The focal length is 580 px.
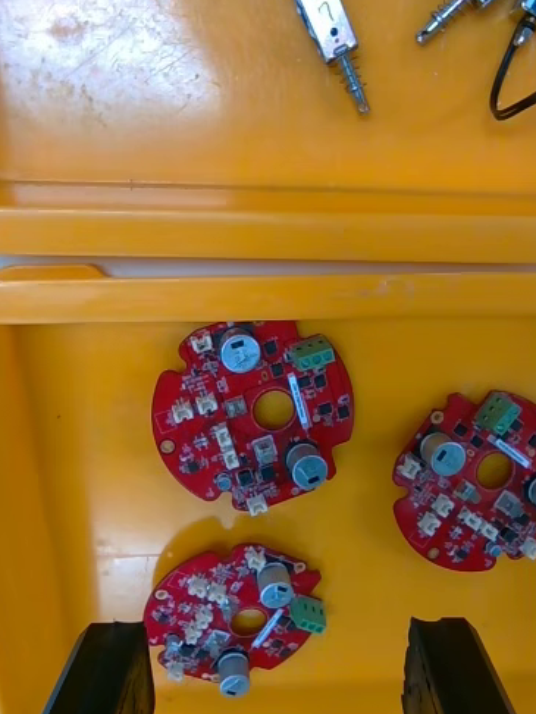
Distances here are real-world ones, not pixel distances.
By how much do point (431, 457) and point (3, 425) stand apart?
0.599 ft

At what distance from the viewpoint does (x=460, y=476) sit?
0.269 metres

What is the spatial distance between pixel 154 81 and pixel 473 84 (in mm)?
126

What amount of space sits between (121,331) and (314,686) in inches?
8.95

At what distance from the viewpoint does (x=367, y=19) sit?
8.66 inches

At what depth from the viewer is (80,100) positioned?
0.226 metres

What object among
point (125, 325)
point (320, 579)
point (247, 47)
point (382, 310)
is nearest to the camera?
point (382, 310)

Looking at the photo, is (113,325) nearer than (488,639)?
Yes

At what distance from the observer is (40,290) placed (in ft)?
0.608

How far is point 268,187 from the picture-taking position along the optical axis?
23.8 centimetres

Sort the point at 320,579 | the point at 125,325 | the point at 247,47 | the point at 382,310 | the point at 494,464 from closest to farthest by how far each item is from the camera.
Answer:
the point at 382,310 < the point at 247,47 < the point at 125,325 < the point at 494,464 < the point at 320,579

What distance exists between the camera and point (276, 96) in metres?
0.227

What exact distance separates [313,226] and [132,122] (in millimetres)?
98

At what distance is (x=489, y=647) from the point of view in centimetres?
31.8

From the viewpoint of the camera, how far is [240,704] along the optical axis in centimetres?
32.2

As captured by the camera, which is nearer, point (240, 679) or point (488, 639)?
point (240, 679)

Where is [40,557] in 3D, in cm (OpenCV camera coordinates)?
(-10.8, 9.6, 27.5)

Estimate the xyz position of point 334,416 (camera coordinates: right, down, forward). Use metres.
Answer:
(0.030, 0.027, 0.265)

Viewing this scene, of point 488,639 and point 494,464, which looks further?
point 488,639

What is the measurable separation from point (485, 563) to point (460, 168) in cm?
18.7

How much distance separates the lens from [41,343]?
255 mm

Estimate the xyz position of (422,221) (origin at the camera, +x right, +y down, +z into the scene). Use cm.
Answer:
(4.8, -4.3, 18.1)

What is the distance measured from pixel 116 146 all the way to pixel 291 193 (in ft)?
0.236
